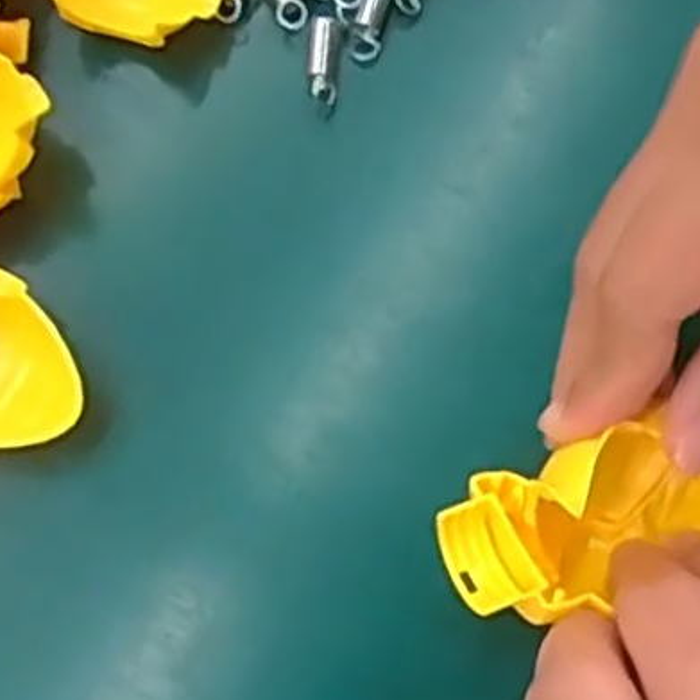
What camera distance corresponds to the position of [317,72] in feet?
0.91

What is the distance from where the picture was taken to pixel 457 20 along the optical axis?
28.7 centimetres

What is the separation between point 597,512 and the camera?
0.795 feet

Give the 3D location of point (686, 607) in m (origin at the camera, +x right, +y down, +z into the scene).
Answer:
(0.057, 0.044, 0.187)

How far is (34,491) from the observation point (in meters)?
0.27

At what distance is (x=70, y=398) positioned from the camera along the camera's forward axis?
247 millimetres

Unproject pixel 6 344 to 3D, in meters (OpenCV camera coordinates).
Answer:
(-0.073, -0.001, 0.257)

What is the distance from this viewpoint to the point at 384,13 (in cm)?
28.3

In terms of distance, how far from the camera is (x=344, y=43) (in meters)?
0.28

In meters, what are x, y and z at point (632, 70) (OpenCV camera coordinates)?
(0.073, -0.072, 0.286)

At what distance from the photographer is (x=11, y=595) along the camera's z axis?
25.8 cm

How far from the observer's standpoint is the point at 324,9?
0.28 m
